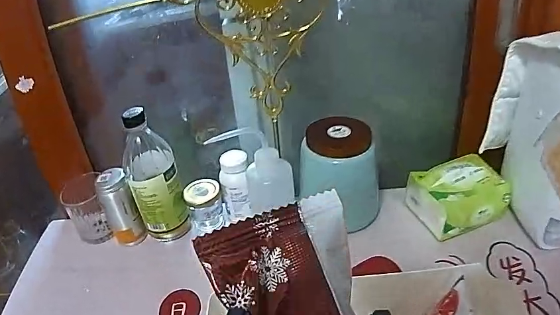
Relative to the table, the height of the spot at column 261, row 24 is 26.9 centimetres.
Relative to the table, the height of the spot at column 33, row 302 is 0.0 centimetres.
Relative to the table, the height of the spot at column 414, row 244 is 0.0 centimetres.
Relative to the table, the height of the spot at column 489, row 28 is 25.8 centimetres.
